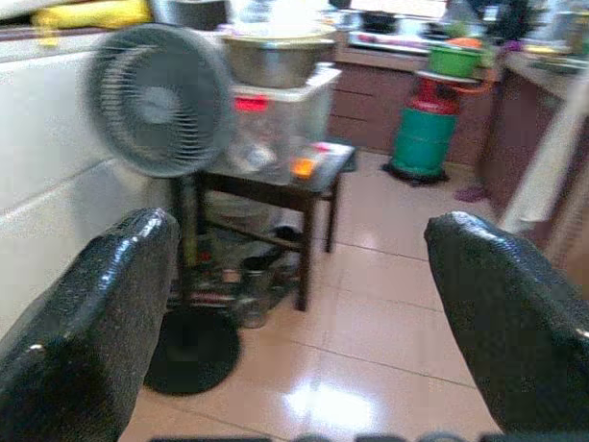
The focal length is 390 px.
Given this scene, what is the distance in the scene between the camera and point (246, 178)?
39.70 inches

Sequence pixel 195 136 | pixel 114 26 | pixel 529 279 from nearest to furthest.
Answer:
pixel 529 279, pixel 195 136, pixel 114 26

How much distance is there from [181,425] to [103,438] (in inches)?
36.38

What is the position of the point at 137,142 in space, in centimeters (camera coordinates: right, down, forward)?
(-26.7, -13.3, 65.9)

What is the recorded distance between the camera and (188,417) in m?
0.879

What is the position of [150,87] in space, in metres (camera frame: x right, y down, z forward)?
(-0.233, -0.215, 0.624)

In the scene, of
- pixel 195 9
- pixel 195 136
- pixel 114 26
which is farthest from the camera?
pixel 195 9

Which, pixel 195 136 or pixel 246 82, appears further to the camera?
pixel 246 82

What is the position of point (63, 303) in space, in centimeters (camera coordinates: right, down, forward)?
(-3.6, 1.3, 6.0)

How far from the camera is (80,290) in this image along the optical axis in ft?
0.204

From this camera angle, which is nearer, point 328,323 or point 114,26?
point 114,26

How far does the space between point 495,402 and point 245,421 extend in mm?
921

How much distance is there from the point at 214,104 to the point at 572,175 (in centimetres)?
110.5

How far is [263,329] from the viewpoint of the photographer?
3.695 ft

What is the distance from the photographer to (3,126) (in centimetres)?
62.5

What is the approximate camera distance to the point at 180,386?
36.24 inches

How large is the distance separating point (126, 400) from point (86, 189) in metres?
0.864

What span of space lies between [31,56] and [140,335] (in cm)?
77.7

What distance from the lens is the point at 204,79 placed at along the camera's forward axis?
0.627 metres

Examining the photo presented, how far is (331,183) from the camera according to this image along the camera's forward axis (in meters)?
1.040

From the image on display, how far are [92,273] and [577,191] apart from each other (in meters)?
1.366

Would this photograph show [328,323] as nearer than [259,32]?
No

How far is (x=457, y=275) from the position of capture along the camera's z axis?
0.088 m
